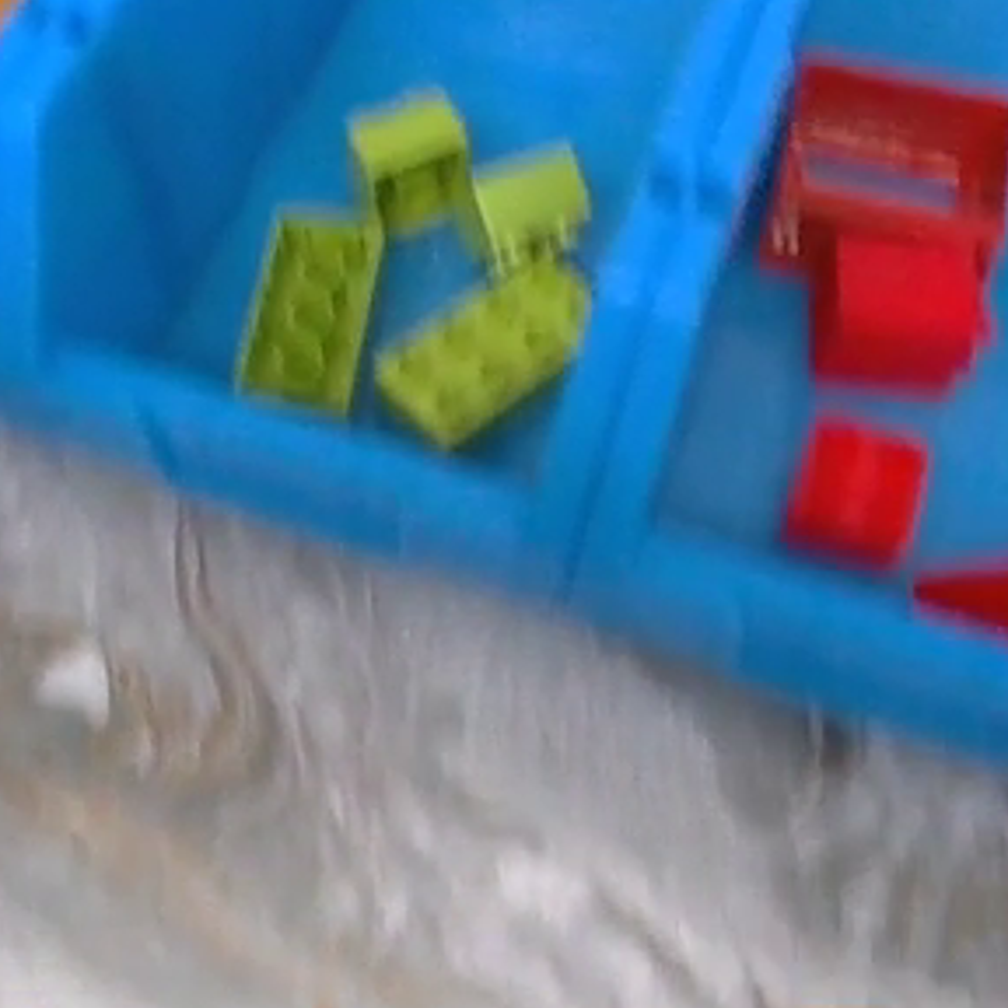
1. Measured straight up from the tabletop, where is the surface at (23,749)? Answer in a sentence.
Its height is 0.000 m.
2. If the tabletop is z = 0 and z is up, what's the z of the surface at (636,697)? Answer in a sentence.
It's 0.000 m up.
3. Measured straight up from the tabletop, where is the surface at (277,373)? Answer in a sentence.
It's 0.023 m up.
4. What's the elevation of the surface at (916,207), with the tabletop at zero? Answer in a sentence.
It's 0.035 m up.
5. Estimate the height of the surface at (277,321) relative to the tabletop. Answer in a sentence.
It's 0.023 m up.
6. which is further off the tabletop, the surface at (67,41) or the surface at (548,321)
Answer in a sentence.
The surface at (67,41) is higher.
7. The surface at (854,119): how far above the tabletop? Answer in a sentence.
It's 0.025 m up.
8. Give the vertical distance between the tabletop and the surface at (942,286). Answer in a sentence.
Its height is 0.035 m.
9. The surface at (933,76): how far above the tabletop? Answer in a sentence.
It's 0.024 m up.
